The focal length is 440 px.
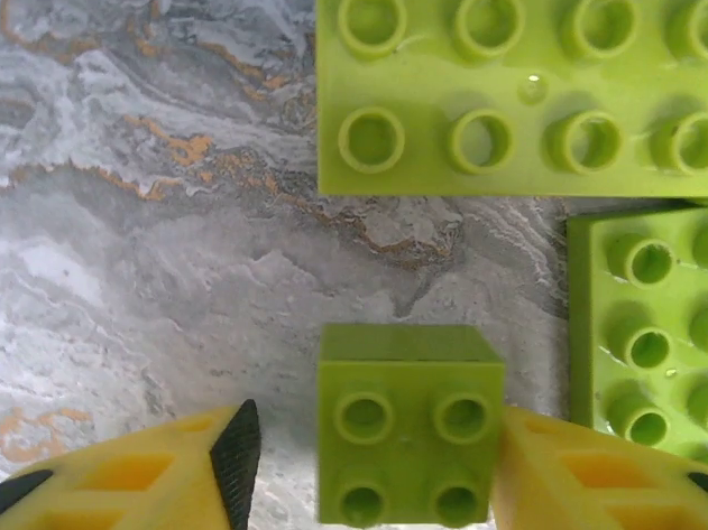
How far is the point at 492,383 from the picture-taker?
0.07 metres

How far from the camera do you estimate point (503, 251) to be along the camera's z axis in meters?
0.09

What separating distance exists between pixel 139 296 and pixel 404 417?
0.06m

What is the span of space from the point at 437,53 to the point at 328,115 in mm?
18

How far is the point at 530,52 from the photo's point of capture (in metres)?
0.06

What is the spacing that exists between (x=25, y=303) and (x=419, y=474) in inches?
3.30

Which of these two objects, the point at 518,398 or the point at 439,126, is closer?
the point at 439,126

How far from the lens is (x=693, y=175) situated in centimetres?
6.6

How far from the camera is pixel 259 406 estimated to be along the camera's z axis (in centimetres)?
9.4

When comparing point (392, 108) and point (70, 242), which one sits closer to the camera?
point (392, 108)

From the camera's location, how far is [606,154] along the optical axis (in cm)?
6.6

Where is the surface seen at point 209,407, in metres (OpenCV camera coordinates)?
(-0.031, 0.030, 0.094)

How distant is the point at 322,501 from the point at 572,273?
0.211 feet

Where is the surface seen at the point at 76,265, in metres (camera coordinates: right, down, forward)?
(-0.055, 0.000, 0.087)

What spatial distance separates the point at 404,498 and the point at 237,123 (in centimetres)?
7.5

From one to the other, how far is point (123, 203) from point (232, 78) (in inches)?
1.25

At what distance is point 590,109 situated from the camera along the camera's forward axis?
0.07 metres

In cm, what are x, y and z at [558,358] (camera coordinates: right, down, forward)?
(4.4, 2.0, 9.3)

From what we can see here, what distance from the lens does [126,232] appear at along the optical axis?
8.6cm

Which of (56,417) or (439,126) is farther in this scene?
(56,417)

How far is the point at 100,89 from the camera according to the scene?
81 mm
